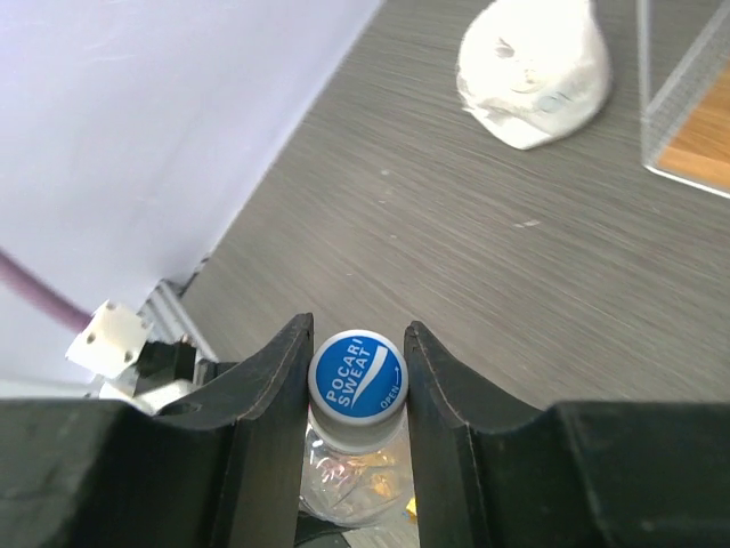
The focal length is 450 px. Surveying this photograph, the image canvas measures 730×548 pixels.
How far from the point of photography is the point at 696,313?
0.357 metres

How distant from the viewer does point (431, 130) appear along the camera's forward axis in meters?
0.566

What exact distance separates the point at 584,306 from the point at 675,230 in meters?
0.100

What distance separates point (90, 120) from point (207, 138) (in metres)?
0.162

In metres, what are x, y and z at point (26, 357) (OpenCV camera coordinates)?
(-0.541, 0.134, 0.703)

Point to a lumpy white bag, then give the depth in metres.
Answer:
[534,69], 0.400 metres

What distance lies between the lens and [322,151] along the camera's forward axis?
666 mm

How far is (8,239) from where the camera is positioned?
23.93 inches

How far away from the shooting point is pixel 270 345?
0.114 metres

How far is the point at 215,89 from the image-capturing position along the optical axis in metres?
0.678

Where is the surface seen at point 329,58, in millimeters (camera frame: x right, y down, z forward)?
(-65, -370, 767)

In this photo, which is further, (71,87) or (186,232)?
(186,232)

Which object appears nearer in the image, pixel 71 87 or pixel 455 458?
pixel 455 458

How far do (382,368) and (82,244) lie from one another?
0.703m

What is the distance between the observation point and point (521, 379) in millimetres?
414

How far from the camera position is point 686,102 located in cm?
40.0

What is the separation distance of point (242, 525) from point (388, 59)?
68.2 cm

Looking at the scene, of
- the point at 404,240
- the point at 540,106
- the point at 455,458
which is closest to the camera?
the point at 455,458
